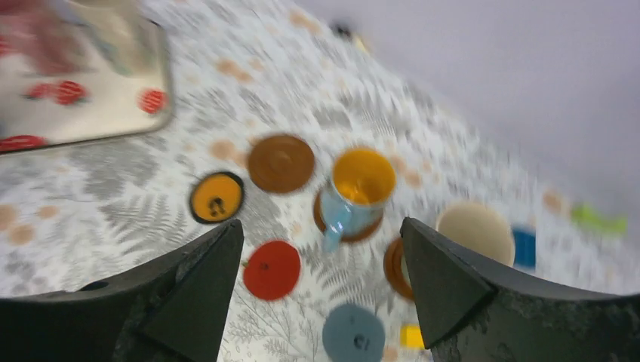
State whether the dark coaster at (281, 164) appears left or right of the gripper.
Left

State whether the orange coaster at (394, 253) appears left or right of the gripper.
Right

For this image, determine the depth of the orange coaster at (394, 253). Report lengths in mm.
483 mm

